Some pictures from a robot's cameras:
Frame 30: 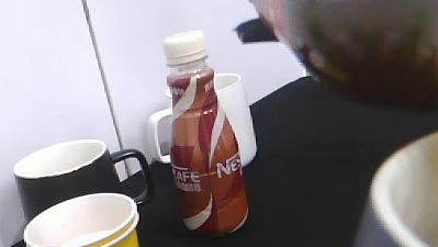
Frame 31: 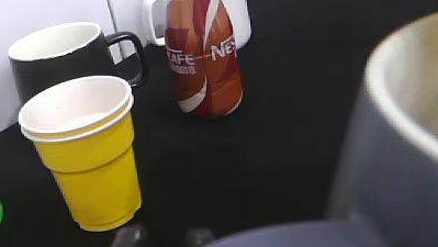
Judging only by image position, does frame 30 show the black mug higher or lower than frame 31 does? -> lower
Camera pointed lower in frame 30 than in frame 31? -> no
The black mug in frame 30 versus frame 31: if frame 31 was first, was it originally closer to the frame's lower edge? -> no
